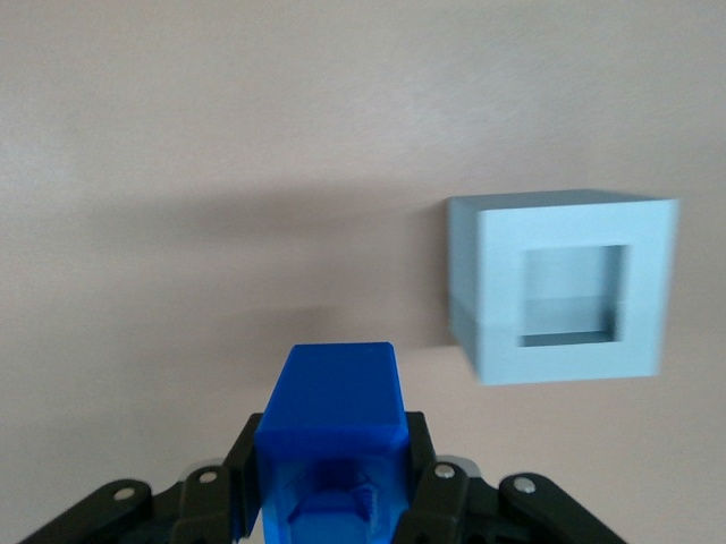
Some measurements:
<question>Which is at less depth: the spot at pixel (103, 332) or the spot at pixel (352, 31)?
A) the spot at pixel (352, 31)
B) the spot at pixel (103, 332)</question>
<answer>A) the spot at pixel (352, 31)</answer>
